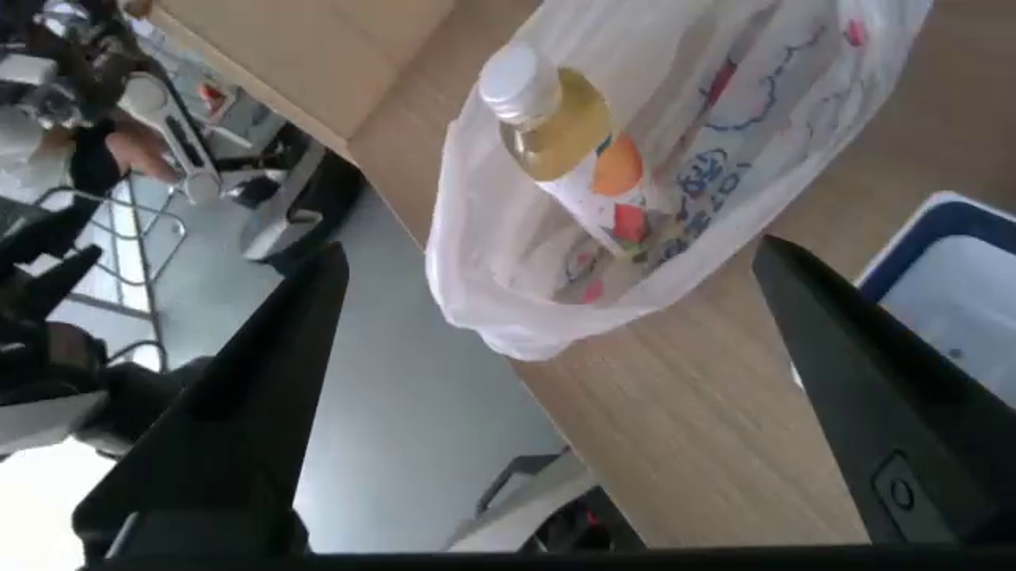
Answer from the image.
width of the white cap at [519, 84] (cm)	3.9
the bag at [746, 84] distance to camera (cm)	37.7
